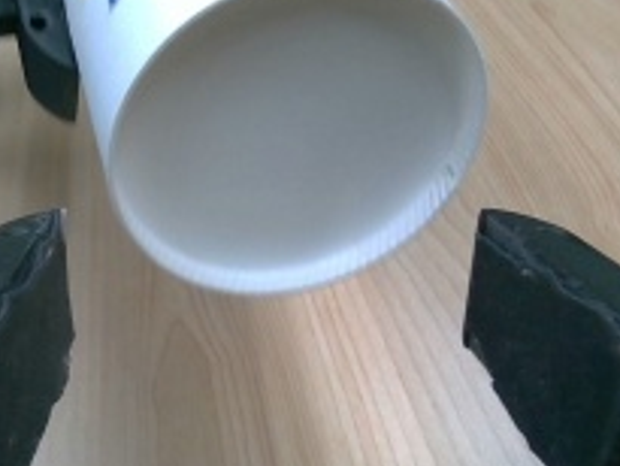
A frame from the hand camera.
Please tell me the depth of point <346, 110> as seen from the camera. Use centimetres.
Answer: ~10 centimetres
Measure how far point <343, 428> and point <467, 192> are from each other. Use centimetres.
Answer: ~12 centimetres
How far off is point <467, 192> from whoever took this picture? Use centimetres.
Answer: ~29 centimetres
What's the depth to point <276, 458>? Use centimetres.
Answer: ~22 centimetres
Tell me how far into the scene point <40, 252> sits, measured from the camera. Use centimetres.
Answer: ~8 centimetres
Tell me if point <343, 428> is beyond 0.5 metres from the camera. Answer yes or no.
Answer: No
